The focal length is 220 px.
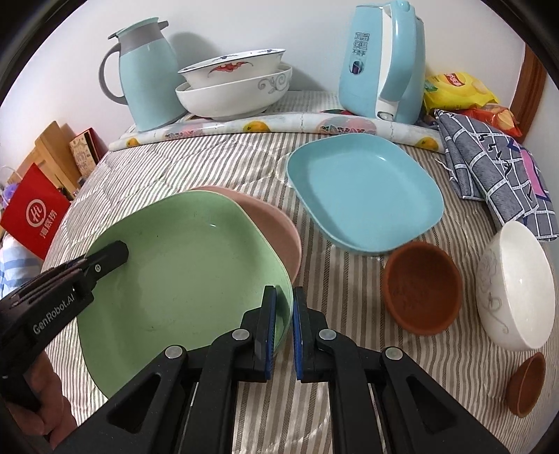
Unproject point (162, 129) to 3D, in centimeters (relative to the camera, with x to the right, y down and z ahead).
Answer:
(-20.3, -18.2, 28.6)

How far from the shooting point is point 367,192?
0.662ft

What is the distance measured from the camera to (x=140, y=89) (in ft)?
0.831

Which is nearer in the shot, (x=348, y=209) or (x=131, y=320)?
(x=131, y=320)

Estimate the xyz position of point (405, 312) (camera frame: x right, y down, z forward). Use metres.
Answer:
(0.093, 0.057, 0.139)

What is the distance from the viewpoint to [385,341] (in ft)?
0.445

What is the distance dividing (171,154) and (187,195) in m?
0.178

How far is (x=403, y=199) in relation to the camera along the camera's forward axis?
195 millimetres

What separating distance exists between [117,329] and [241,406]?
0.112 meters

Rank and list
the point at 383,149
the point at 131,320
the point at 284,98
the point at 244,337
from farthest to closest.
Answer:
the point at 284,98
the point at 383,149
the point at 131,320
the point at 244,337

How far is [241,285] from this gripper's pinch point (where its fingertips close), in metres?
0.036

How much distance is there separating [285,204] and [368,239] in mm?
86

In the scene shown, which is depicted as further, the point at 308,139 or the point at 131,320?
the point at 308,139

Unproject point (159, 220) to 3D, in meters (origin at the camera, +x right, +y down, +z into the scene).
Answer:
(-0.103, -0.014, 0.156)

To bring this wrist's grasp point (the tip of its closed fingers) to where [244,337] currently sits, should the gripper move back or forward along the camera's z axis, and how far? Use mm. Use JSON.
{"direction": "back", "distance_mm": 54}

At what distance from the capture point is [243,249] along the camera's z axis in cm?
15.3

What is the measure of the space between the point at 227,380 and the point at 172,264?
12.7 centimetres

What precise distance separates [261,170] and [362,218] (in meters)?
0.124

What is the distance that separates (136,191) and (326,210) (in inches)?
9.94

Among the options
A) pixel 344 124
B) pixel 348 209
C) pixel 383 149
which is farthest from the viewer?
pixel 344 124

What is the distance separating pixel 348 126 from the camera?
24.7 cm

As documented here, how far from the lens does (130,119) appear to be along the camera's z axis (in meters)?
0.437

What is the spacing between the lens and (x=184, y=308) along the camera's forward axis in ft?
0.471

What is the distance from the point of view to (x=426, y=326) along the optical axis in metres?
0.116

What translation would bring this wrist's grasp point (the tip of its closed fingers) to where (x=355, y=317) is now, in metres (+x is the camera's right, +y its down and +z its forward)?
(0.053, 0.024, 0.019)

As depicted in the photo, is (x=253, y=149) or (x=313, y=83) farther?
(x=313, y=83)

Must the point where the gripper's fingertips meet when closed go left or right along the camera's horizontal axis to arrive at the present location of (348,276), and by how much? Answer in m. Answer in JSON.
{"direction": "right", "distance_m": 0.051}
